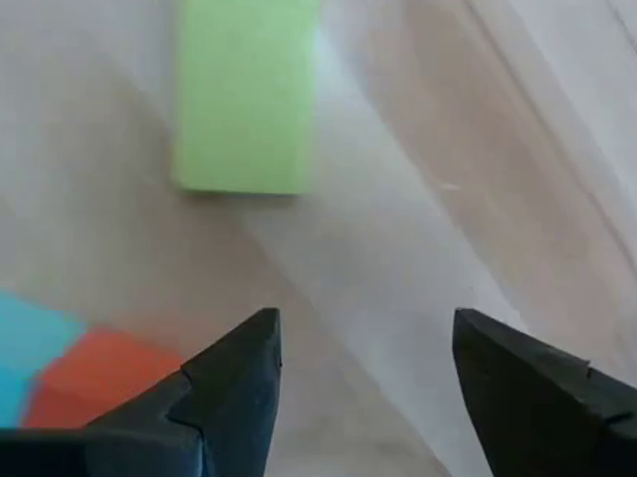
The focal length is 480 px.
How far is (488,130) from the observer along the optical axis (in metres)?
0.124

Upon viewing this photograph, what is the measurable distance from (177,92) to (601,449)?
0.368 ft

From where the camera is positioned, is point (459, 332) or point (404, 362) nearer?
point (459, 332)

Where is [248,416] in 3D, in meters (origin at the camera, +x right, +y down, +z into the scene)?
(-0.012, 0.030, 0.080)

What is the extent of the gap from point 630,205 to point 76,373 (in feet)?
0.481

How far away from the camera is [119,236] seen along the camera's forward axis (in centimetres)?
12.3

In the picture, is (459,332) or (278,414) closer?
(459,332)

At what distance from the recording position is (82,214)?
0.121 meters

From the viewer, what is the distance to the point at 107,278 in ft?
0.407

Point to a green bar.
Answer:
(248, 84)

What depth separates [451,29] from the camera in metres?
0.120

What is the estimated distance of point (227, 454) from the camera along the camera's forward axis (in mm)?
69

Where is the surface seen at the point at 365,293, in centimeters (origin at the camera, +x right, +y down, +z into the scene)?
(1.3, 1.5, 12.9)

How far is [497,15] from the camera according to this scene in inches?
4.72

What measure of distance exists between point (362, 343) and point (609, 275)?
0.240 ft

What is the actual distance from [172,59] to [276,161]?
0.117 ft

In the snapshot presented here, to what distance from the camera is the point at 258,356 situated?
3.30 inches
